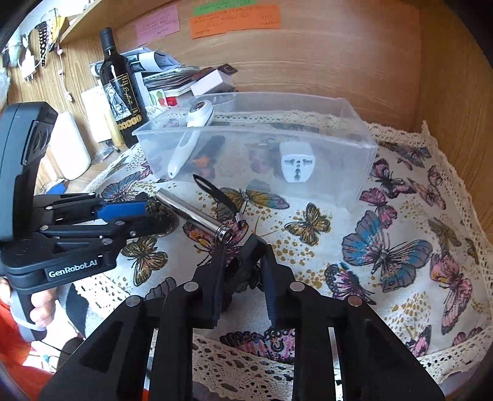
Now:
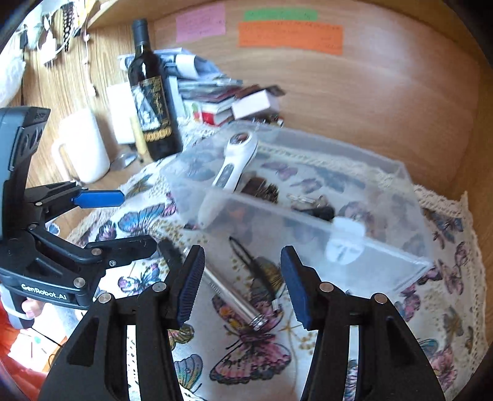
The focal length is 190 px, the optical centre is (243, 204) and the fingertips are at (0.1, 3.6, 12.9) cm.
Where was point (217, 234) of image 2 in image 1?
[185, 179]
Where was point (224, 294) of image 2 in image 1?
[192, 219]
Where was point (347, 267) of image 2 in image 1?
[307, 185]
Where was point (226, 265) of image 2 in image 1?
[193, 198]
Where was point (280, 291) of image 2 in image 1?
[243, 208]
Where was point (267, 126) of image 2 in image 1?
[224, 97]
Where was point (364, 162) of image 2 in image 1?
[315, 111]
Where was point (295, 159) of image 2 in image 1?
[251, 121]
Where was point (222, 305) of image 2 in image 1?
[191, 230]
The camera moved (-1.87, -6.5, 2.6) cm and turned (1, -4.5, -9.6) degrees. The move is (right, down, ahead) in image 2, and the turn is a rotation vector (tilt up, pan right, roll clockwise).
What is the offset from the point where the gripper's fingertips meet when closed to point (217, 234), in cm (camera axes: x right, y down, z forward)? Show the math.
In image 1: (185, 179)
Lens distortion: small
Without the rotation = (185, 179) rotated by (-1, 4.5, 9.6) degrees = (206, 175)
Disparity in y = 175 - 234 = -59 px
Pixels from centre = 175 - 204 = -29 px
Depth = (focal length * move down - pixels from centre * move ahead) / disparity = (190 * (-6.5) - (-29) * 2.6) / (-59) = (-1235 - (-75.4)) / (-59) = -1159.6 / (-59) = 19.7 cm
Right of the camera = (x - centre x) * depth / focal length = (217 - 243) * 19.7 / 190 = -2.7 cm
Down from the camera = (y - centre y) * depth / focal length = (234 - 204) * 19.7 / 190 = 3.1 cm
From the fingertips = (right, down, depth) - fingertips = (-2.7, 3.1, 19.7) - (0.1, 3.6, 12.9) = (-2.8, -0.5, 6.8) cm
Would the fingertips close on that exact spot? no
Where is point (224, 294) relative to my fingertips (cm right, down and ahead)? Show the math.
In image 1: (192, 219)
Lens distortion: too large to triangulate
Depth by eye ~ 14.4 cm
Right of the camera ~ -1.5 cm
Down from the camera ~ 7.4 cm
From the fingertips = (right, down, depth) - fingertips = (-1.5, 7.4, 14.4) - (0.1, 3.6, 12.9) = (-1.6, 3.8, 1.5) cm
Would the fingertips close on that exact spot? no
